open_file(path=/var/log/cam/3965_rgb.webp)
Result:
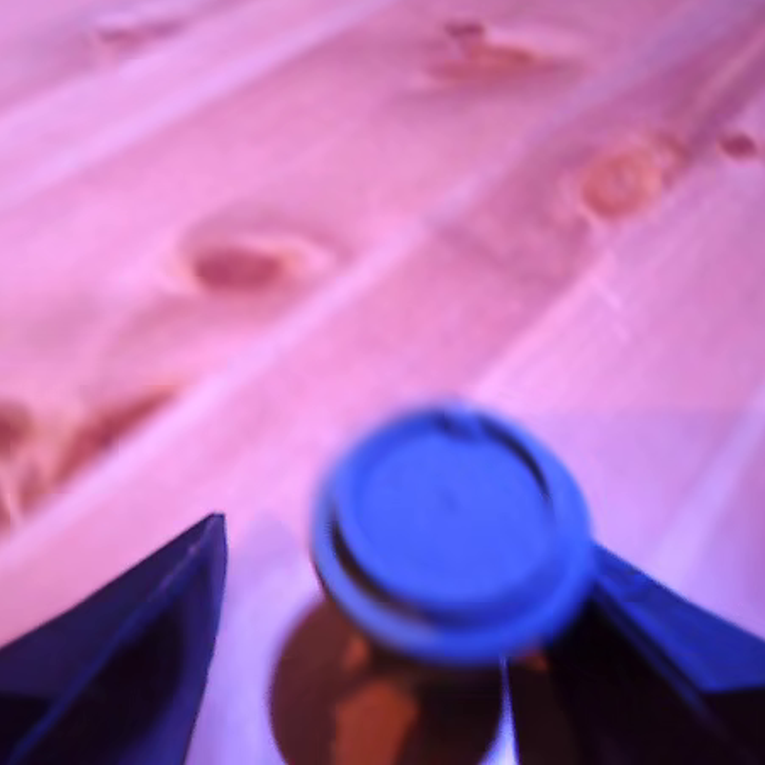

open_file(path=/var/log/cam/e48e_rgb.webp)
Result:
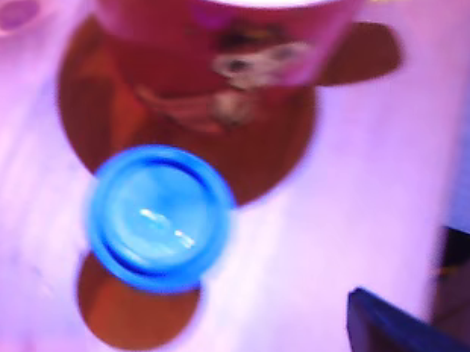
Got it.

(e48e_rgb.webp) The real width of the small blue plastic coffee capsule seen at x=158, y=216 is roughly 0.03 m.
